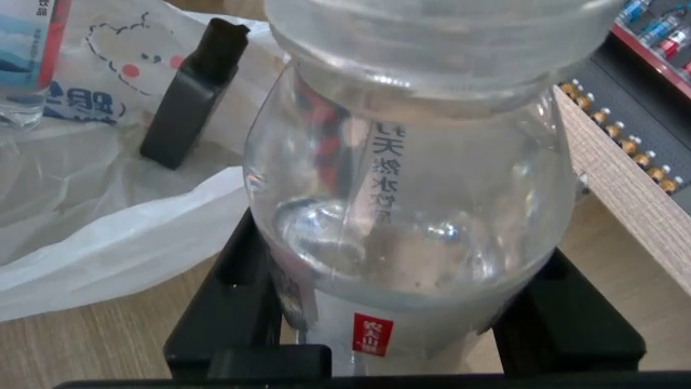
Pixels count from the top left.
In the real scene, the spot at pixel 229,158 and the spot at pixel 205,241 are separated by 16 centimetres, point to point.
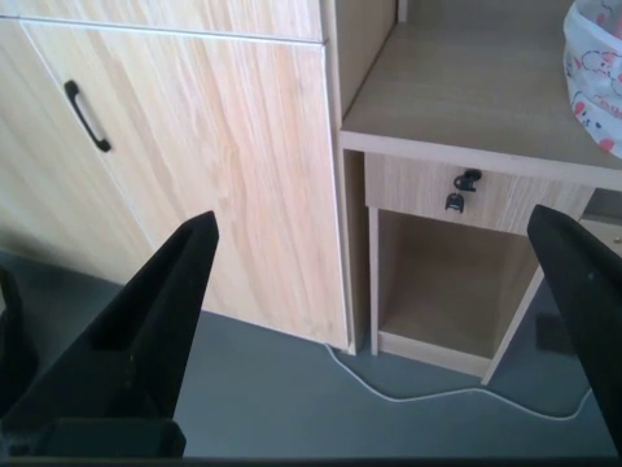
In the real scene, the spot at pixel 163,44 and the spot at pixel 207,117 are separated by 10 centimetres, point to point.
